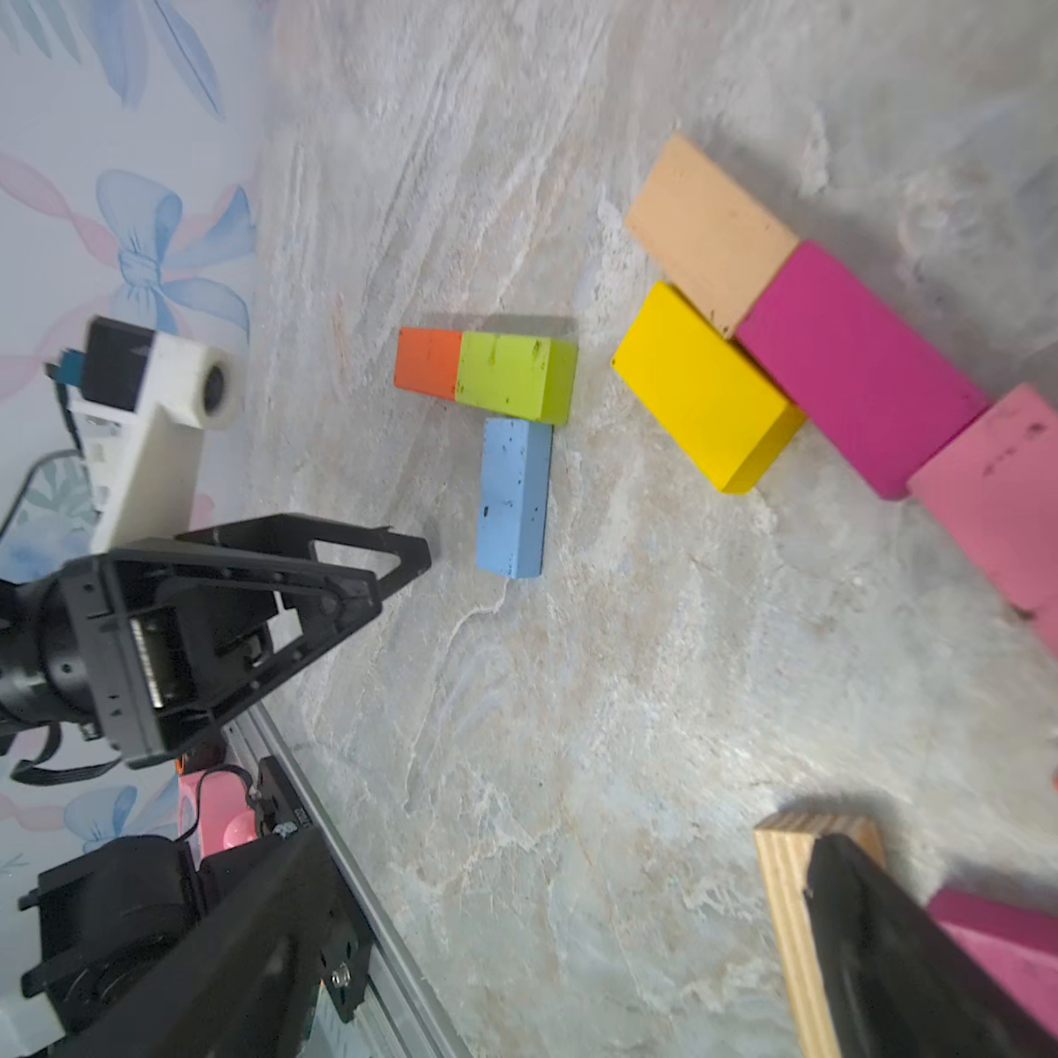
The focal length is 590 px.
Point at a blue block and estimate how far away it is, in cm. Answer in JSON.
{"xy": [518, 443], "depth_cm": 23.8}
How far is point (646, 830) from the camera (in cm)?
21.3
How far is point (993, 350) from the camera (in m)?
0.14
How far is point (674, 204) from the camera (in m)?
0.18
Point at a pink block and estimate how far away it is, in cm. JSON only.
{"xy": [865, 376], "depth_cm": 14.4}
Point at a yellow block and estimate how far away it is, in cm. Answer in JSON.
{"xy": [706, 391], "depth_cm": 17.7}
